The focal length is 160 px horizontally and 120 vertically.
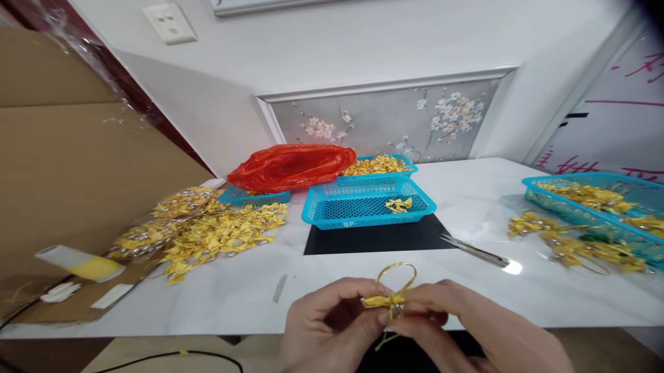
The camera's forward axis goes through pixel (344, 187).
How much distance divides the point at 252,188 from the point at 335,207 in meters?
0.259

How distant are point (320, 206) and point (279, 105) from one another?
457 millimetres

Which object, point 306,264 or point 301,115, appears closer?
point 306,264

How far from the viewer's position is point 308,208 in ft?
1.238

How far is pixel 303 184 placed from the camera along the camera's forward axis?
1.488 ft

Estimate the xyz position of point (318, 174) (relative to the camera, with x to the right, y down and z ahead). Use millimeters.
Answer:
(-72, -48, 465)

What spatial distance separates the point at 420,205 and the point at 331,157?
0.324 meters

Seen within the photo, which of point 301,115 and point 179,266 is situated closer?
point 179,266

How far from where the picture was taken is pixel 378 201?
0.465 m

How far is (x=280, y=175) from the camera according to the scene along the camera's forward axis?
619mm

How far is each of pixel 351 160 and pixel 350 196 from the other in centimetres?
14.3

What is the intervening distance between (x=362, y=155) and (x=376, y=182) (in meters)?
0.233

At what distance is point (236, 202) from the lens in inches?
20.19

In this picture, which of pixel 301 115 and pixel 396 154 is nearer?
pixel 301 115

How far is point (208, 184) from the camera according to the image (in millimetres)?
651

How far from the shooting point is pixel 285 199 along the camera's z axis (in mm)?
497

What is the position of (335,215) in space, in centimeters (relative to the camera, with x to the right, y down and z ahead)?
(-2.3, 9.7, 42.7)

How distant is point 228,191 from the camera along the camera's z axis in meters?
0.508

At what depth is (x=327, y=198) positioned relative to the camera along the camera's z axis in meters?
0.498

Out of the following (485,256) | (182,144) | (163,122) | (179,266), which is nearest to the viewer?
(485,256)

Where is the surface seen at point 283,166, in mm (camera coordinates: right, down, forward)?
(-248, -109, 673)

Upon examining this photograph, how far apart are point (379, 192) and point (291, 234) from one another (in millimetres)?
283

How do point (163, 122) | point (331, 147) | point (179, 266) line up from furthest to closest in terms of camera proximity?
1. point (163, 122)
2. point (331, 147)
3. point (179, 266)
